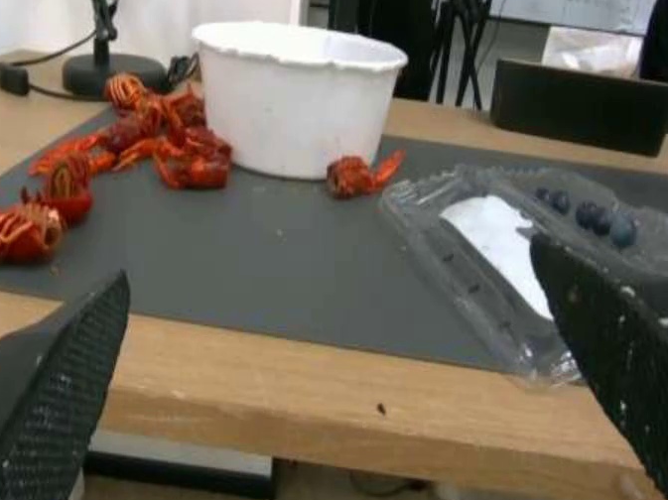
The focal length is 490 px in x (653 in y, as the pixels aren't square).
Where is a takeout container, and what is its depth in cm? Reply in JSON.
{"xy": [298, 95], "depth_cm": 43.0}
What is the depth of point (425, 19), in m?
2.485
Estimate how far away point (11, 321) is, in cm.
27.0
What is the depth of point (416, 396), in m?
0.251
